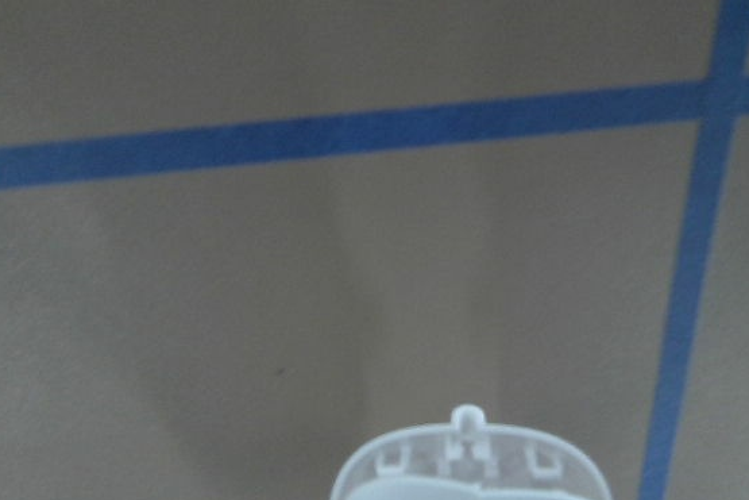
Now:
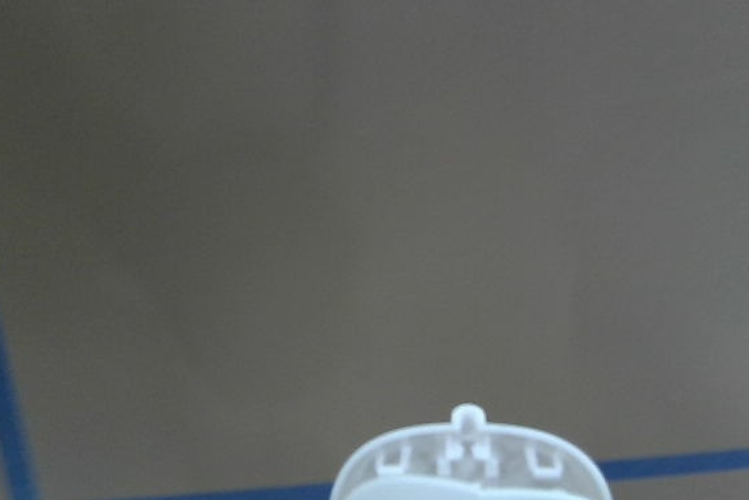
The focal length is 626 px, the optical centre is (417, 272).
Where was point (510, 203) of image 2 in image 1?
out of view
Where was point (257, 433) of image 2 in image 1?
out of view
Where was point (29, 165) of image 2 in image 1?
out of view
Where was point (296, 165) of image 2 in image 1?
out of view
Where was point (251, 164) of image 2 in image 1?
out of view
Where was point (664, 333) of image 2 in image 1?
out of view
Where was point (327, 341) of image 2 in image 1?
out of view
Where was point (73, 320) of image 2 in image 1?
out of view
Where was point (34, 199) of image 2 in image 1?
out of view
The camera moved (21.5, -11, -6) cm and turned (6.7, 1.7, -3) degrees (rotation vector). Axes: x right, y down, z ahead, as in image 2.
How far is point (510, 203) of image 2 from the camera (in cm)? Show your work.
Same point in image 1: out of view, so can't triangulate
Depth by eye ≈ 21.6 cm
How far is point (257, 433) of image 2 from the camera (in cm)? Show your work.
Same point in image 1: out of view, so can't triangulate
Depth by eye ≈ 23.7 cm
